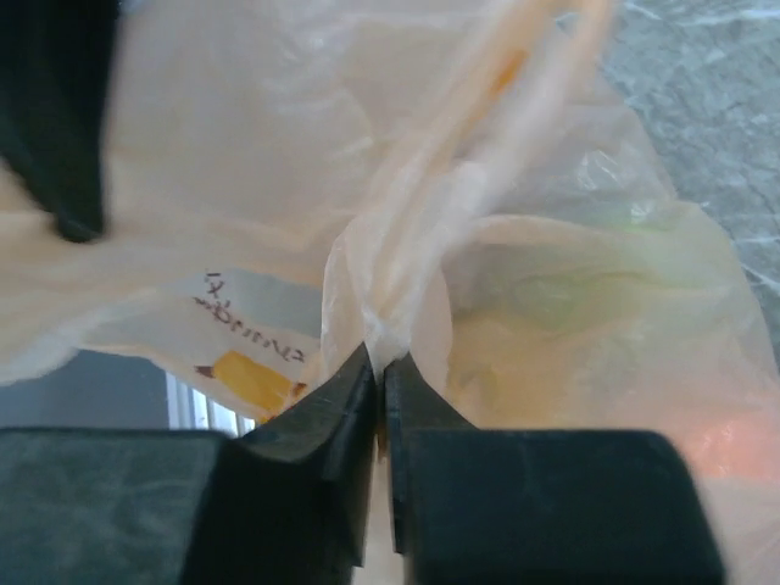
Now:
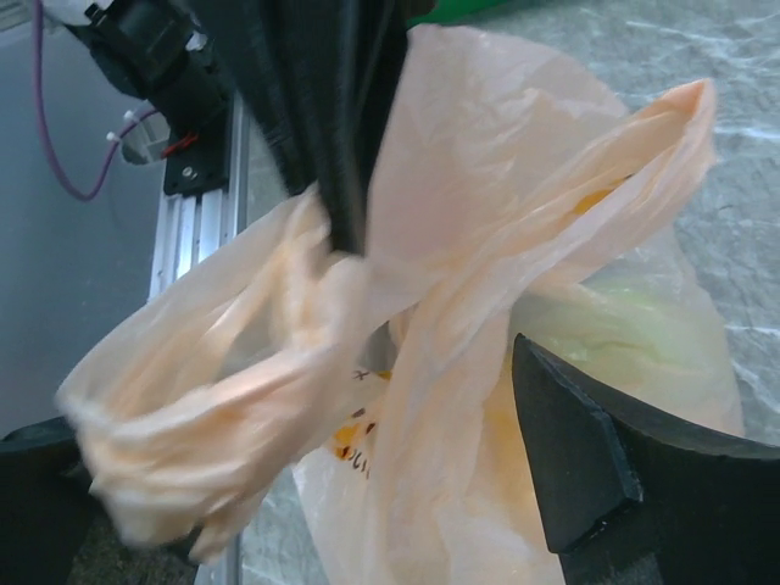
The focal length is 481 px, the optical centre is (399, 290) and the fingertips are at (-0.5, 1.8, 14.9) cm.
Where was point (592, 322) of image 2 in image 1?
[578, 258]
